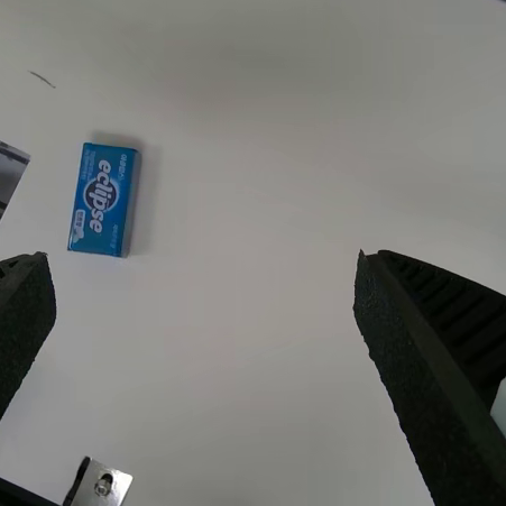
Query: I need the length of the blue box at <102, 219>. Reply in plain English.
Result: I'd guess 2.9 inches.
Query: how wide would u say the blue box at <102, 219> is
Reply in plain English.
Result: Approximately 1.6 inches.
